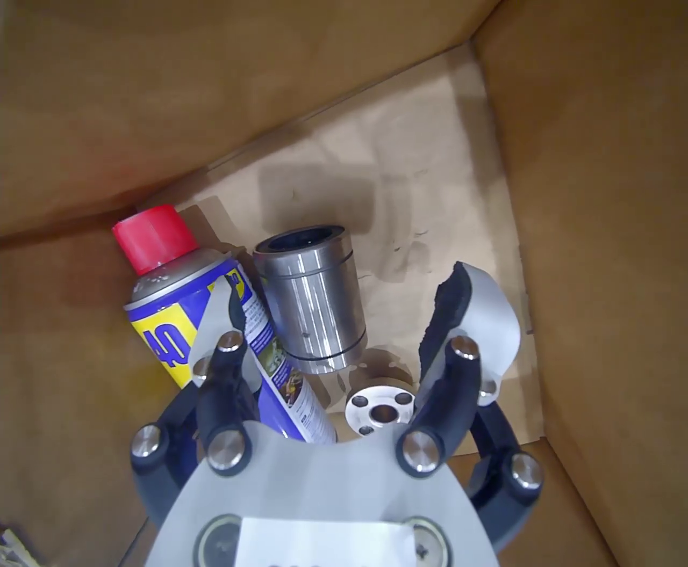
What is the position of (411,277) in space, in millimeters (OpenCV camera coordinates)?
(50, 3, 165)

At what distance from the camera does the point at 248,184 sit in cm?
15.3

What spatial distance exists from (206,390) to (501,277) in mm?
170

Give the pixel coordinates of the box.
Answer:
[376, 63]

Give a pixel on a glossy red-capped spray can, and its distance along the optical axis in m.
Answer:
(177, 284), 0.119 m

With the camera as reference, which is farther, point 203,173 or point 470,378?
point 203,173

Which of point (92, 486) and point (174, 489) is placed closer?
point (174, 489)

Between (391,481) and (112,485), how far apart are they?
0.14 m

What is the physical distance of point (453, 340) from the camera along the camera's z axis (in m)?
0.07

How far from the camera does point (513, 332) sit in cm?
7.2

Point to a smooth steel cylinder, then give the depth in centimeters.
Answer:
[308,299], 11.9 centimeters

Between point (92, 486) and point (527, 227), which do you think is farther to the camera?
point (527, 227)

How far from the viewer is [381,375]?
0.19 meters

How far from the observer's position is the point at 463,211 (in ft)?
0.48

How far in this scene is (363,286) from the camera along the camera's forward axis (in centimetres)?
17.1

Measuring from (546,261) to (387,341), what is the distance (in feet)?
0.36

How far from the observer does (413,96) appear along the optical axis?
126mm

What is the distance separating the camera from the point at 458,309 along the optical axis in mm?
82

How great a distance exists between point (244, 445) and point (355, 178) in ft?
0.43

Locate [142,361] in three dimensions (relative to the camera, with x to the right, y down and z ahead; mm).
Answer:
(-107, 50, 140)
